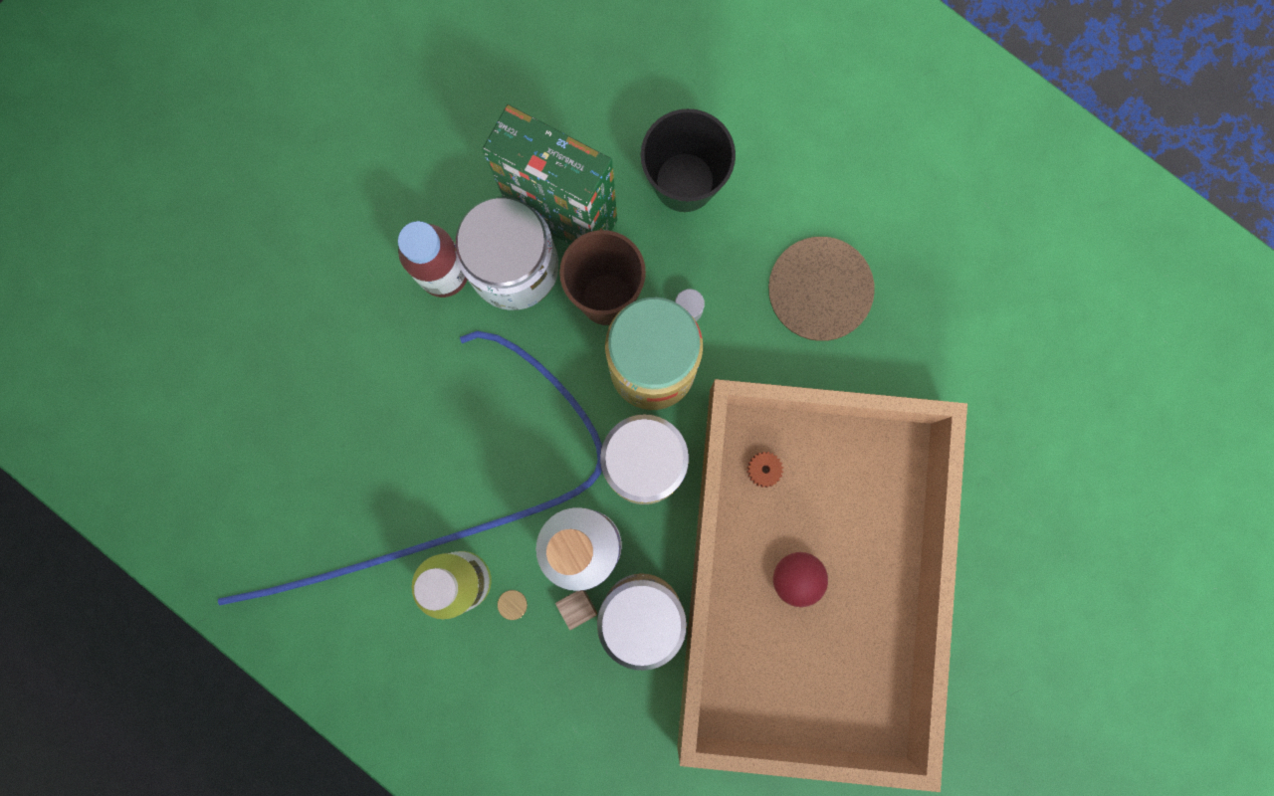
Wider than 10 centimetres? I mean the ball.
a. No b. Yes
a
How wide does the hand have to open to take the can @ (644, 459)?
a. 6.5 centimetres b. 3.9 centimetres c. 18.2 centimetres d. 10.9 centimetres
a
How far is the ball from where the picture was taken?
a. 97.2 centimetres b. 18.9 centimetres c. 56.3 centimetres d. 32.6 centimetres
a
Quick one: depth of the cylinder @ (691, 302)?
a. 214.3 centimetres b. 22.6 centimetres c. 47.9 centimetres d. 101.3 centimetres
d
